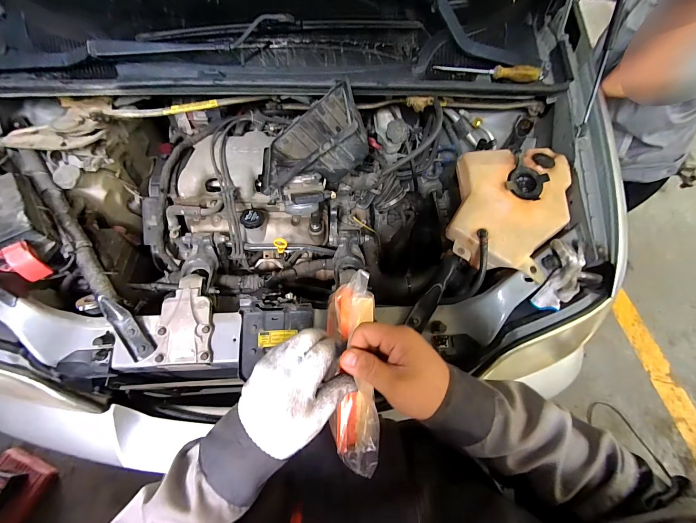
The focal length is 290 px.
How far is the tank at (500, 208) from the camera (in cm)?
69.7
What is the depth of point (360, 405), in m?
0.302
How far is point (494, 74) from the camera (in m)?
0.711
